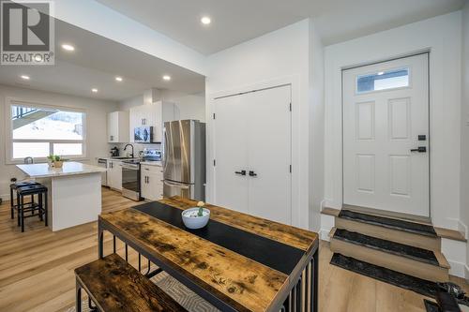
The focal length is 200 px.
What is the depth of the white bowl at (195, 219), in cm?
135.5
